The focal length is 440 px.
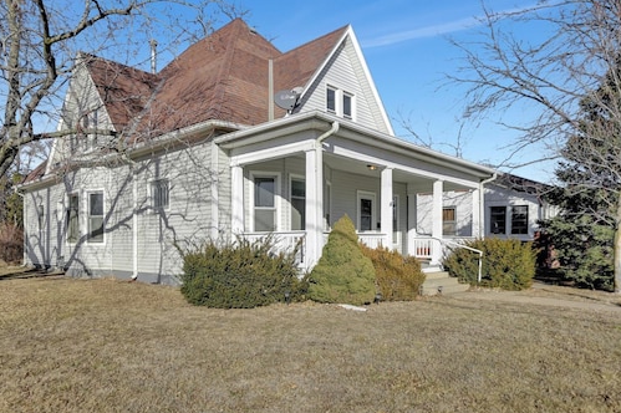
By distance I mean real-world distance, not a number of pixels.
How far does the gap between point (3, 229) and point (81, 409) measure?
2167cm

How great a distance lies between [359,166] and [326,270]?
4.69 meters

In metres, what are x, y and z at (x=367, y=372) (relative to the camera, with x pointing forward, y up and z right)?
(4.43, -1.67, 0.56)

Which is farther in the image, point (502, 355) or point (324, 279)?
point (324, 279)

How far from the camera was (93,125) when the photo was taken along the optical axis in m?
13.1

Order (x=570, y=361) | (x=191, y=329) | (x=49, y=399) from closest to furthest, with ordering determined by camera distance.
1. (x=49, y=399)
2. (x=570, y=361)
3. (x=191, y=329)

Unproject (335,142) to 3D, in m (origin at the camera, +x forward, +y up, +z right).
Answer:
(9.30, 1.34, 0.50)

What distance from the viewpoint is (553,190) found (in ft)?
43.7

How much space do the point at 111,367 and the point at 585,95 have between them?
13320 mm

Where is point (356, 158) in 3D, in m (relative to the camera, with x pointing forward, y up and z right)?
(9.97, 1.07, 1.01)

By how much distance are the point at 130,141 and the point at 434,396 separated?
1023cm

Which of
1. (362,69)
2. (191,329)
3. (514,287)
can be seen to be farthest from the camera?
(362,69)

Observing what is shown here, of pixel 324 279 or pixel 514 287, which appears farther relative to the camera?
pixel 514 287

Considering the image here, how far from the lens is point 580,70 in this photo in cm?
1264

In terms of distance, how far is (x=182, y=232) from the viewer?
35.3 feet

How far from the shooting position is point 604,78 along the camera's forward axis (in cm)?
1239

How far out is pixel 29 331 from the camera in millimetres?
5937

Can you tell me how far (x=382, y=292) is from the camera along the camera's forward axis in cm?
886

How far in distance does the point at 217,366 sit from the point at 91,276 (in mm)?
10506

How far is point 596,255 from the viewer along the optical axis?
39.7ft

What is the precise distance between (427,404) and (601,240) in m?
10.8

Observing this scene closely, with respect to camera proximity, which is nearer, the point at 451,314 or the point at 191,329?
the point at 191,329

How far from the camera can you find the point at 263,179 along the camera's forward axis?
10961mm
